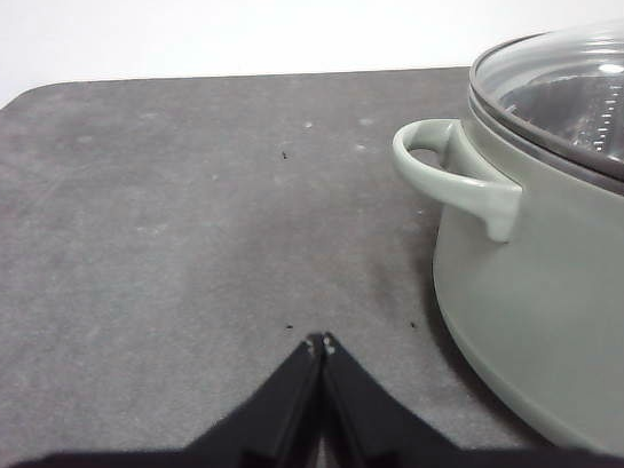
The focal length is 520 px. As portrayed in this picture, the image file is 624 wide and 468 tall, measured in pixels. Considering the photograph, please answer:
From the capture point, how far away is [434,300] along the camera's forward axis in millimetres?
326

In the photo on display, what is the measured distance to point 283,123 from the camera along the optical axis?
58.6cm

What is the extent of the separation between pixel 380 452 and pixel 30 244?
0.387 metres

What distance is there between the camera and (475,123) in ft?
0.722

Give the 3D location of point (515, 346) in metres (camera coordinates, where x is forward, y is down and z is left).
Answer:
(0.216, 0.047, -0.085)

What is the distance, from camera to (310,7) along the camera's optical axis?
71.3cm

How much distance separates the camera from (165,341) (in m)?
0.301

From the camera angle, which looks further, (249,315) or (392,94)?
(392,94)

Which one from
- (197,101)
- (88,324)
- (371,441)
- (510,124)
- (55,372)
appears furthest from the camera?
(197,101)

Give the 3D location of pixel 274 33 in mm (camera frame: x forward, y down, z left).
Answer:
(728, -277, 52)

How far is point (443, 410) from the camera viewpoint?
10.09 inches

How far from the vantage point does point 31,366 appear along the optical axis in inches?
11.33

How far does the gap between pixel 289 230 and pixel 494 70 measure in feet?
0.609

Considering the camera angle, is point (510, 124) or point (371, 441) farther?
point (510, 124)

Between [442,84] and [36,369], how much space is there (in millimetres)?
580

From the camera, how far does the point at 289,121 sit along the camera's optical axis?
58.9cm

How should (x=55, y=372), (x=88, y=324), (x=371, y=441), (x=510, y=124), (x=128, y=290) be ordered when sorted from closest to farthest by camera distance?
(x=371, y=441), (x=510, y=124), (x=55, y=372), (x=88, y=324), (x=128, y=290)

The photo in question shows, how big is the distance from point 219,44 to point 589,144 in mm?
549

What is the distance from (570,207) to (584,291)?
0.031 m

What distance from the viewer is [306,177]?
470 millimetres

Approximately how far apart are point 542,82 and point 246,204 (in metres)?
0.238

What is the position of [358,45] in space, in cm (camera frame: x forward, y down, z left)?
(74.2, -26.7, -6.6)

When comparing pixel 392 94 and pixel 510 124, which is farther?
pixel 392 94
